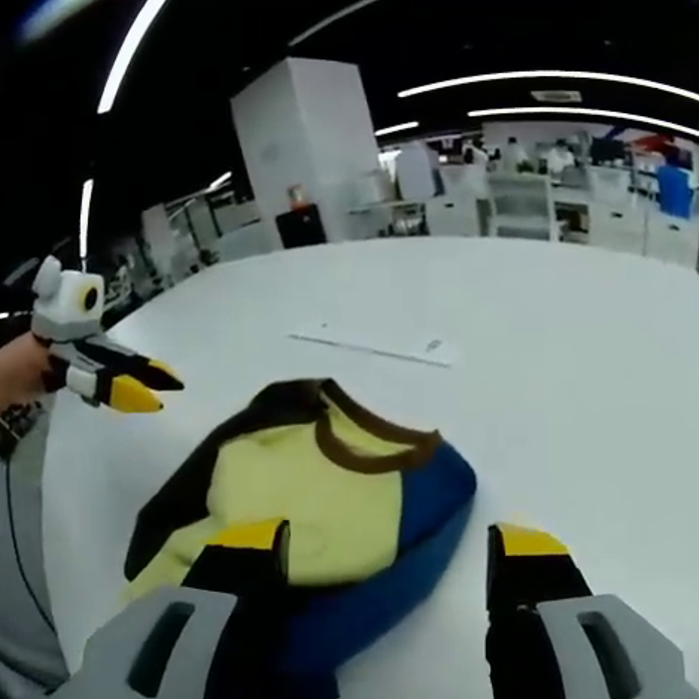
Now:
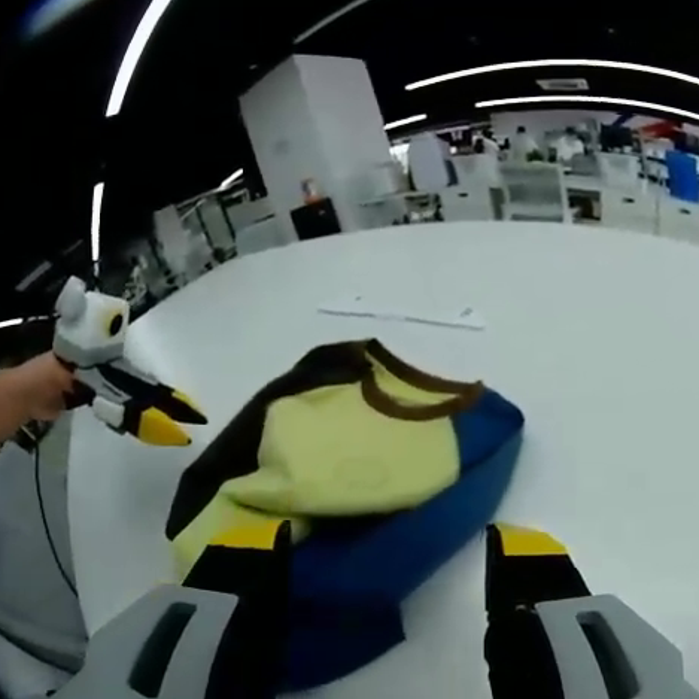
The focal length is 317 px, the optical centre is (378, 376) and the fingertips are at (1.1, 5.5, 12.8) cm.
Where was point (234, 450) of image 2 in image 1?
[183, 497]
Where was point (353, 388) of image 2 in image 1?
[308, 430]
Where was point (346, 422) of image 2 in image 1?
[297, 470]
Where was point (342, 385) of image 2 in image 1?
[296, 425]
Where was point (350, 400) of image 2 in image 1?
[304, 444]
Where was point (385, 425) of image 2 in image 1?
[336, 477]
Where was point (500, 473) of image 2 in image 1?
[447, 541]
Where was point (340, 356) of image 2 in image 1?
[294, 396]
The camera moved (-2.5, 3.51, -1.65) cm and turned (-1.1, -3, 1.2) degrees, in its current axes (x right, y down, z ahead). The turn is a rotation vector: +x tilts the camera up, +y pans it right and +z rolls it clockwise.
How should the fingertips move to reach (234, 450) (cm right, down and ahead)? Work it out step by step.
Match in image 1: (183, 497)
Lens distortion: too large to triangulate
Depth by eye ≈ 24.3 cm
Right of the camera ≈ -12.1 cm
Down from the camera ≈ 6.3 cm
Offset = (right, down, depth) − fingertips = (-12.1, 6.3, 24.3) − (1.1, 5.5, 12.8) = (-13.2, 0.8, 11.5) cm
Between the fingers? no
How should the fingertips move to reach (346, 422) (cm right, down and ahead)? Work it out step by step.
Match in image 1: (297, 470)
Lens distortion: too large to triangulate
Depth by eye ≈ 25.7 cm
Right of the camera = (x − centre x) × depth / focal length = (346 − 378) × 25.7 / 317 = -2.6 cm
Down from the camera = (y − centre y) × depth / focal length = (422 − 376) × 25.7 / 317 = 3.7 cm
Offset = (right, down, depth) − fingertips = (-2.6, 3.7, 25.7) − (1.1, 5.5, 12.8) = (-3.7, -1.8, 12.9) cm
Between the fingers? no
